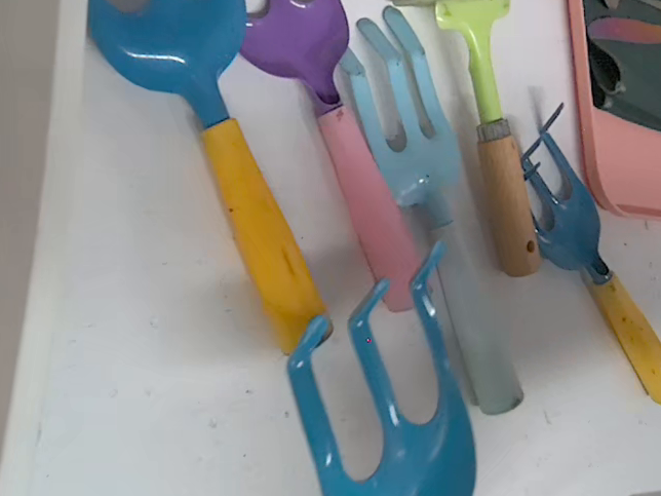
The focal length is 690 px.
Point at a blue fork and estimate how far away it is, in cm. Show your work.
Position in the image: (417, 163)
Edge pixels: (367, 18), (509, 410)
Apparent span = √((509 - 367)² + (410 - 18)²) = 417 px
Actual span ≈ 21.4 cm
Distance from the camera = focal length × actual span / apparent span = 690 × 21.4 / 417 = 35.4 cm
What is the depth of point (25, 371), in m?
0.18
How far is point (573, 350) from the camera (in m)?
0.45
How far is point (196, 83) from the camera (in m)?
0.30
